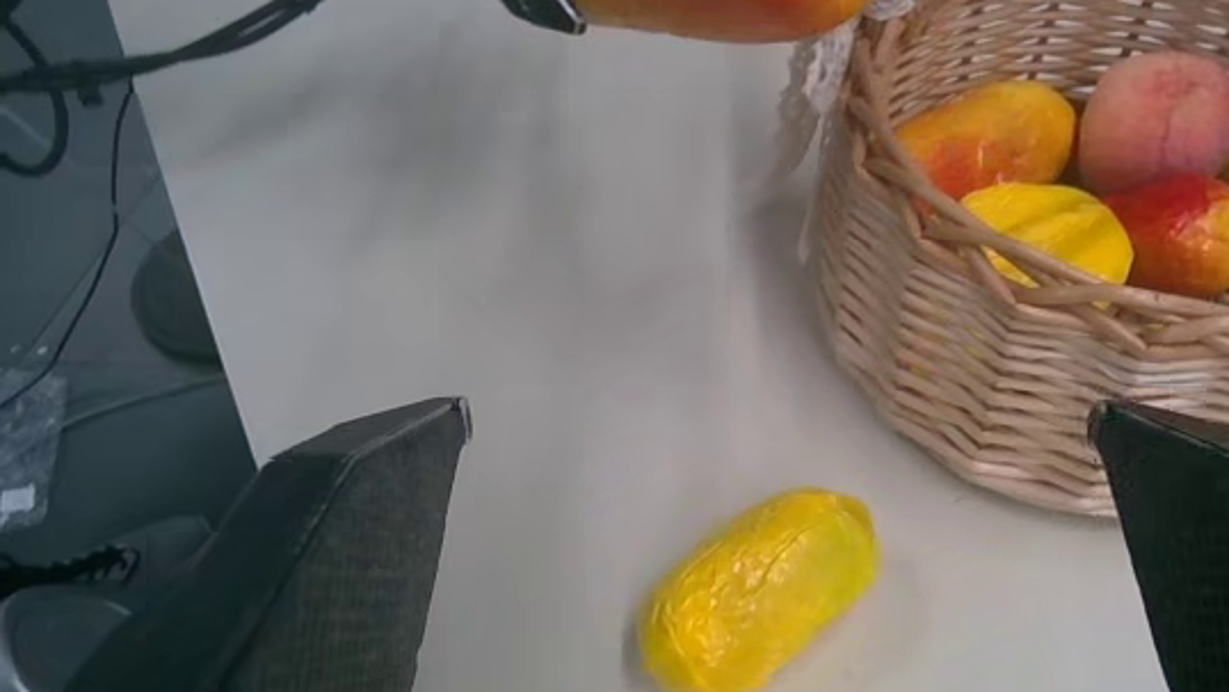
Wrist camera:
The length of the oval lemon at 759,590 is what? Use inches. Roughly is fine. 3 inches
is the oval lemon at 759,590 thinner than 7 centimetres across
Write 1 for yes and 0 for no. 1
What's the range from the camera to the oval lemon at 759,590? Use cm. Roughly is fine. 24 centimetres
